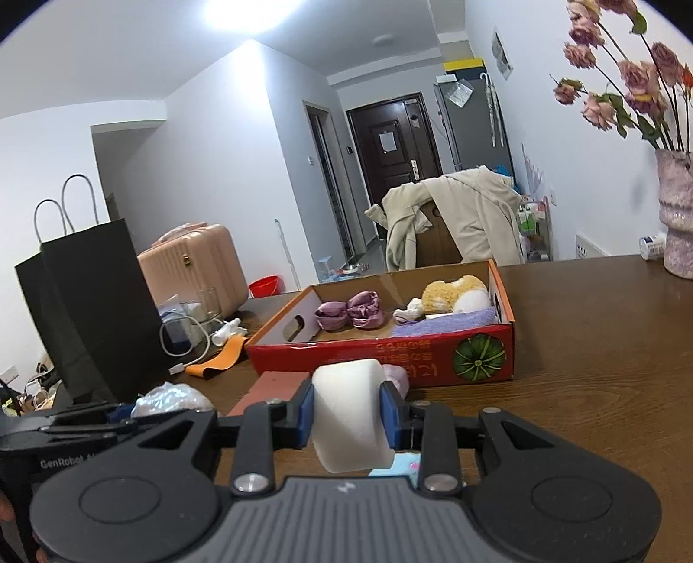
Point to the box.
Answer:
(380, 357)

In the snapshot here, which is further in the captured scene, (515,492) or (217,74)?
(217,74)

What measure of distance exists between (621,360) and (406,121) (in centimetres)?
473.3

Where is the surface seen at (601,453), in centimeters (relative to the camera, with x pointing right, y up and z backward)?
(21.4, -11.9, -18.9)

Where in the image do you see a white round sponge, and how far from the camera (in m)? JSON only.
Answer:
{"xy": [350, 422], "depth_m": 0.126}

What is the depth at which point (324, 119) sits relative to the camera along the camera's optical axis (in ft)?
12.23

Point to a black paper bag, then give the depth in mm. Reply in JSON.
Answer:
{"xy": [91, 312], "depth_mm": 415}

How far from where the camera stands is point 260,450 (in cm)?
7.0

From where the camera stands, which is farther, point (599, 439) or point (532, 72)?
point (532, 72)

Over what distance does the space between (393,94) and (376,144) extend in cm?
85.1

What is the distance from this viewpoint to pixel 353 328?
1.770 feet

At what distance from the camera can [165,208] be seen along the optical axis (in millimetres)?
3245

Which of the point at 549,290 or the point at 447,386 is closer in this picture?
the point at 447,386

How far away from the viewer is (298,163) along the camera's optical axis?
289.4cm

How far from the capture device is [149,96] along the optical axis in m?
2.43

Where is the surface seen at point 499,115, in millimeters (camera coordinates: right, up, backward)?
(1355, 1770, -2256)

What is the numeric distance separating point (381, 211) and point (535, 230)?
1.09 meters

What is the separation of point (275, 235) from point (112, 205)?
2798 mm

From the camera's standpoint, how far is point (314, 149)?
10.666ft

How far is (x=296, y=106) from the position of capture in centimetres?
291.8
